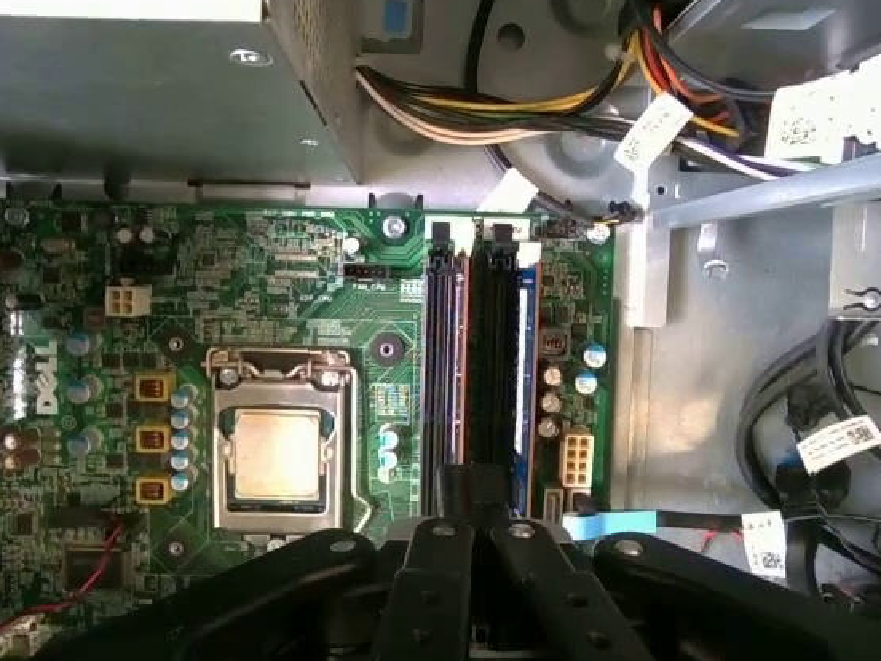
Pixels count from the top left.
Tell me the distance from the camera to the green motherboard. About 22.3 centimetres from the camera.
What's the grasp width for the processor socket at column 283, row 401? Roughly 4.9 centimetres.
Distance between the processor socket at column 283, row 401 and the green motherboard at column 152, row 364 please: 4.9 centimetres
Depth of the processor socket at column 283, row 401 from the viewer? Maybe 22.1 centimetres.
